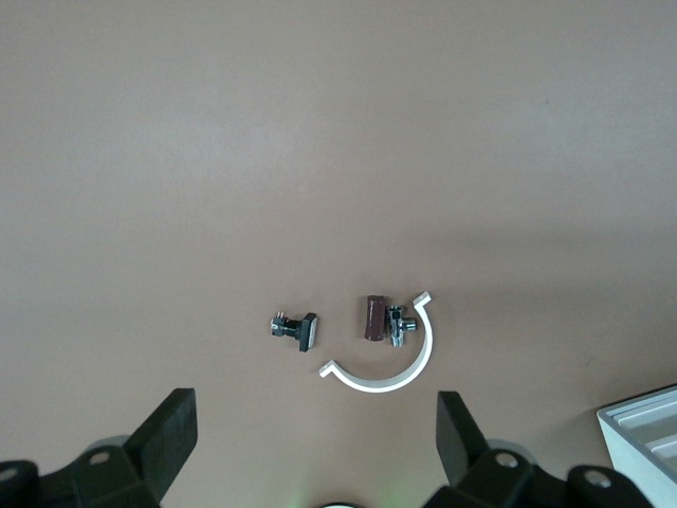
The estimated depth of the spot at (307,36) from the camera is 21.3 inches.
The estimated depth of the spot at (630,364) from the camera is 24.1 inches.
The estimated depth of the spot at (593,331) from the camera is 23.8 inches.
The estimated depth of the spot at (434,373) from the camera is 24.5 inches.
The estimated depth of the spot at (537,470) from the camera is 4.2 inches.
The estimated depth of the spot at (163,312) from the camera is 24.3 inches.
